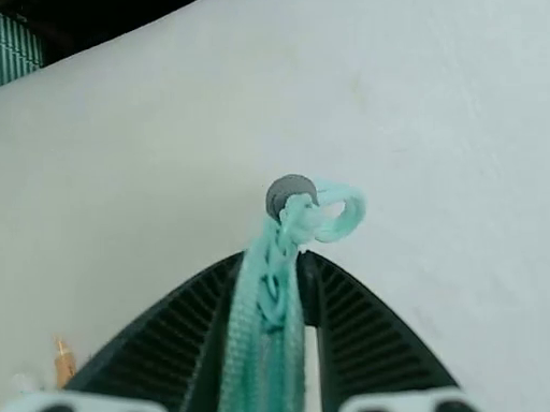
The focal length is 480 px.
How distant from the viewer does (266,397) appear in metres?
0.12

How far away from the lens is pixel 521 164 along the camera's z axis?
0.28 meters

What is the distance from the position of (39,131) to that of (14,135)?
2.4cm

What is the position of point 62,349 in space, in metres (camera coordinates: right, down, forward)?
(-0.148, 0.100, 0.349)

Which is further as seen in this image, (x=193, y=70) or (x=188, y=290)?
(x=193, y=70)

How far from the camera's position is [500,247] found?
0.28m

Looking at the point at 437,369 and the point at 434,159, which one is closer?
the point at 437,369

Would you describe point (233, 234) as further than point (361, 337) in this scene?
Yes

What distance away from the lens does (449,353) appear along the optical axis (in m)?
0.28

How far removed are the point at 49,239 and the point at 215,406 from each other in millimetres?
310

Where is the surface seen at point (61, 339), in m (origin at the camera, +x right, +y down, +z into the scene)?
(-0.150, 0.094, 0.352)

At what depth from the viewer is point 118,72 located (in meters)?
0.38

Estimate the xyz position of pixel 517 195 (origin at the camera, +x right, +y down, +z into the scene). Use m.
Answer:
(0.143, -0.006, 0.282)

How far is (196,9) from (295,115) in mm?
122

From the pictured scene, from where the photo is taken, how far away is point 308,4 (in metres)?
0.34

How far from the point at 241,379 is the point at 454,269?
206 mm

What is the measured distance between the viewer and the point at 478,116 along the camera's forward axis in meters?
0.30

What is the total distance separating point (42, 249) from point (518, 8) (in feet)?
1.22

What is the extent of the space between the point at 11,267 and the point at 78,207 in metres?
0.07

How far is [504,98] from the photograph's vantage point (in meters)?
0.29

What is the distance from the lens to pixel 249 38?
351mm
